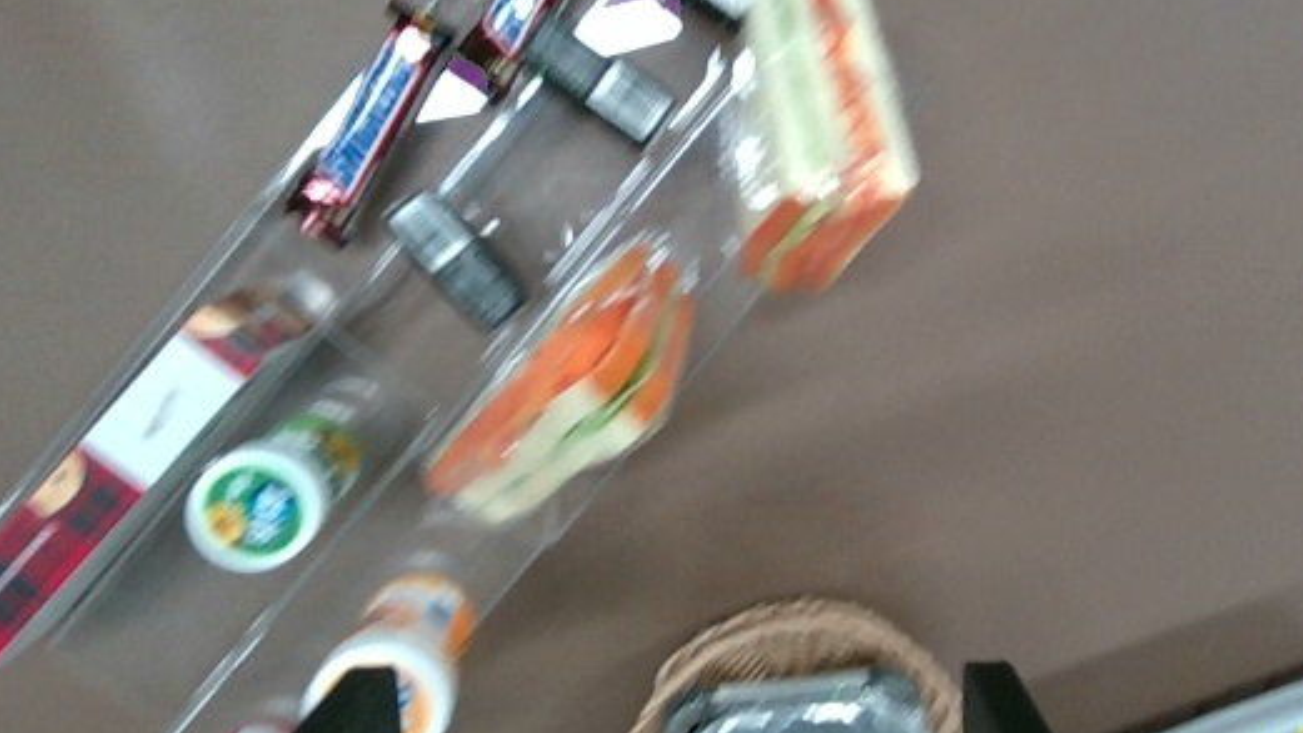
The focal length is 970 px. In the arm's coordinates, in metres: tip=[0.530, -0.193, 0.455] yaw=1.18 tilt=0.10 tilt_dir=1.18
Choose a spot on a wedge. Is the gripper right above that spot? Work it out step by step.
Wedge: pixel (566, 384)
Going straight down, the gripper lands at: (673, 407)
Offset right in the image ≈ -0.040 m
Offset up in the image ≈ 0.011 m
Image right, in the arm's axes = (cos(yaw), sin(yaw)) = (cos(1.18), sin(1.18)) = (0.381, 0.925)
Image up, in the arm's axes = (-sin(yaw), cos(yaw)) = (-0.925, 0.381)
Move = offset right × image right + offset up × image up = -0.040 × (0.381, 0.925) + 0.011 × (-0.925, 0.381) = (-0.025, -0.033) m
Target = tip + move = (0.530, -0.193) + (-0.025, -0.033) = (0.505, -0.226) m
Distance to move = √((-0.025)² + (-0.033)²) = 0.041 m
Lined up (within 0.02 m)? 0.041 ≥ 0.02, so no
